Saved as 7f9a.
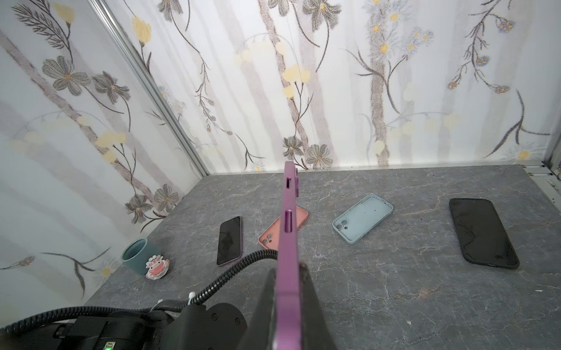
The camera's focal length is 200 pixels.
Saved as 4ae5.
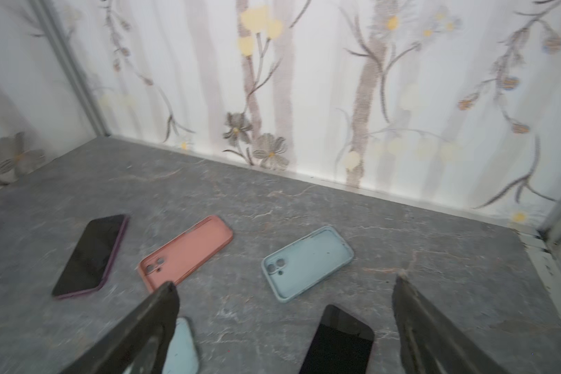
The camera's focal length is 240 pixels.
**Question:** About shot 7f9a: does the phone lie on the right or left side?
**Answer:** right

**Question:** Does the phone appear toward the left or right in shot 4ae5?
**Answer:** left

